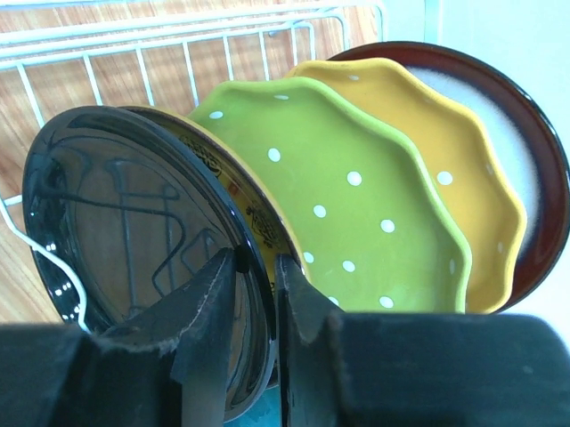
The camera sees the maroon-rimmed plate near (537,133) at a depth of 20 centimeters.
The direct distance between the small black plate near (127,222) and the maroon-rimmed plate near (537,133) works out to 21 centimeters.
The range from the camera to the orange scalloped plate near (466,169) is 20 centimeters.
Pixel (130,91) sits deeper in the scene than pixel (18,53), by 4 centimeters.
